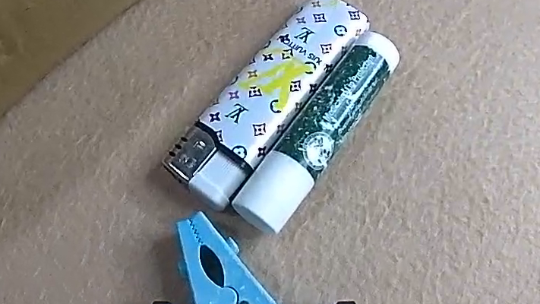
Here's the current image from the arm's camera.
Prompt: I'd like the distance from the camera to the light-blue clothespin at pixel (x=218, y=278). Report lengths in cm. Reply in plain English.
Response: I'd estimate 12.2 centimeters.

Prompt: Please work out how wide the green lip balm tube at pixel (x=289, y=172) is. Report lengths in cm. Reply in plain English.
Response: 1.5 centimeters or so.

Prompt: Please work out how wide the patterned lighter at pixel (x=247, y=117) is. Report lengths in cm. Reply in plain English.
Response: Probably around 2.1 centimeters.

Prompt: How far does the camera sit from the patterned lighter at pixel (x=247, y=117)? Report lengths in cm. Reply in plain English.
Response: About 13.4 centimeters from the camera.

